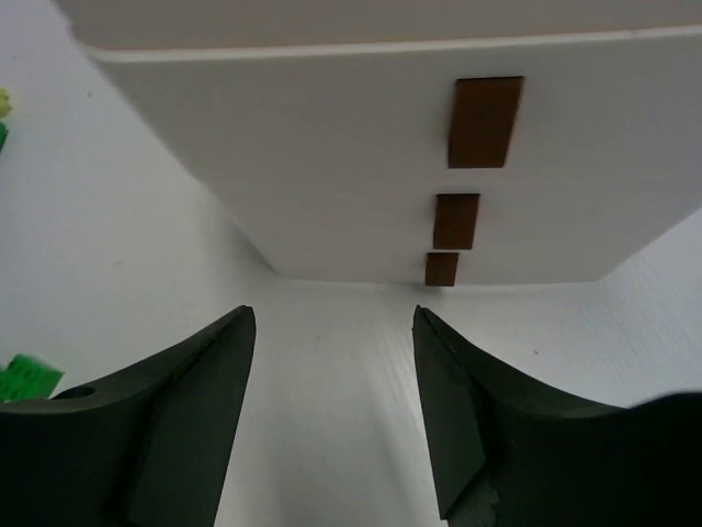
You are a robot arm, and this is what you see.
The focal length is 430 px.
The spot at (24, 199) is at a depth of 15.8 in.
distance from the spot at (131, 340) to the spot at (63, 175) is roughly 7.4 in
The range from the camera to the spot at (323, 271) is 12.7 in.
The straight-line distance between the spot at (323, 271) and the spot at (658, 246) is 10.1 in.
